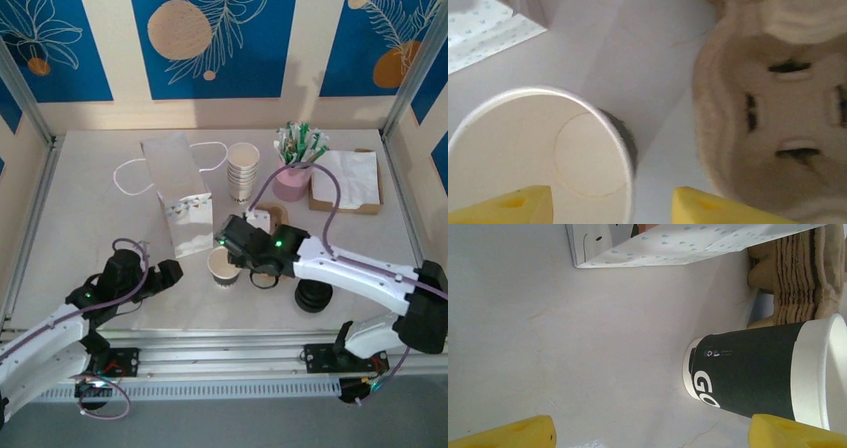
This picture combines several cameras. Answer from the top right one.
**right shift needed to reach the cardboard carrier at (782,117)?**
Yes

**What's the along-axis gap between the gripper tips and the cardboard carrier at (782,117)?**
About 8.9 cm, forward only.

